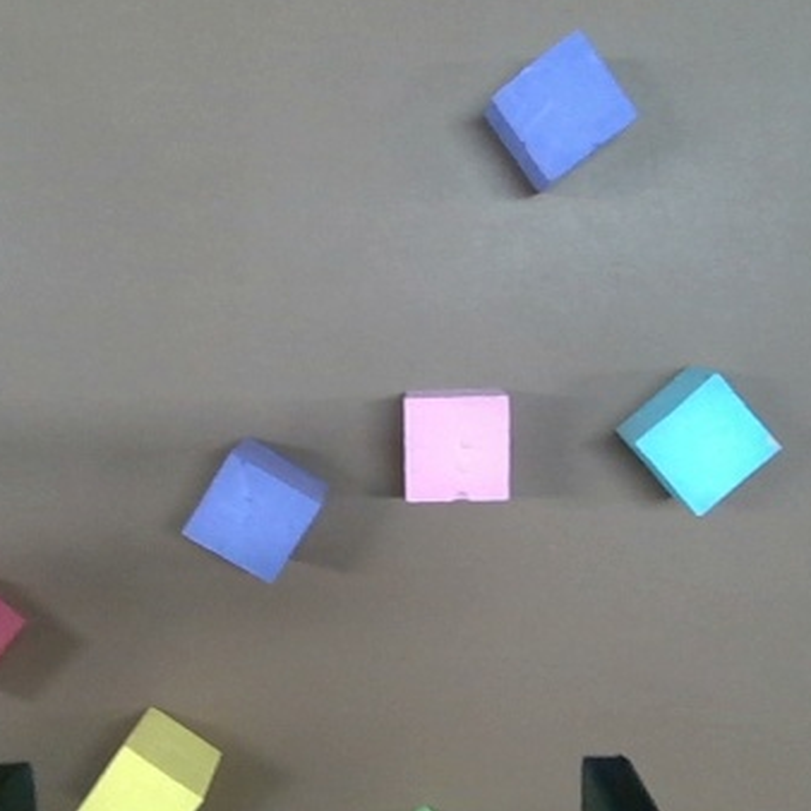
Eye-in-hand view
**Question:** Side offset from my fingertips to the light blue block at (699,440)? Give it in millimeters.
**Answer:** Right by 200mm.

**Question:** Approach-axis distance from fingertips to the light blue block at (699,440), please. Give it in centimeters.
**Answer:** 36.6cm.

